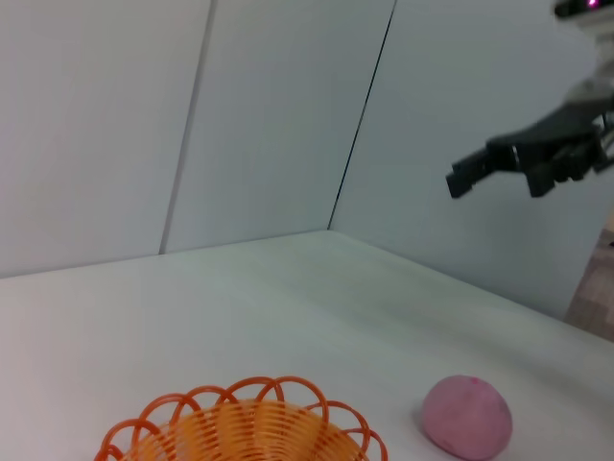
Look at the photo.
**Question:** What's nearer the camera in this picture, point (x=97, y=317) or point (x=595, y=212)? Reply in plain English.
**Answer:** Of point (x=595, y=212) and point (x=97, y=317), the one nearer the lens is point (x=97, y=317).

**Question:** Compute the norm of the vector from point (x=278, y=375) to point (x=473, y=68). (in centimetres) Reply in plain English.
**Answer:** Point (x=278, y=375) and point (x=473, y=68) sit about 55 centimeters from each other.

**Question:** Kindly provide the distance between point (x=439, y=341) and point (x=595, y=212). (in centimetres) Reply in plain English.
**Answer:** Measured in 3D, the distance from point (x=439, y=341) to point (x=595, y=212) is 31 centimeters.

**Question:** ok so point (x=439, y=341) and point (x=278, y=375), which one is further away from the camera in this shot
Reply in plain English.
**Answer:** Looking at point (x=439, y=341) and point (x=278, y=375), the one further back is point (x=439, y=341).

**Question:** Give me the range from the camera to point (x=167, y=114). (in centimetres) Reply in plain English.
**Answer:** Point (x=167, y=114) sits 56 centimeters from the camera.

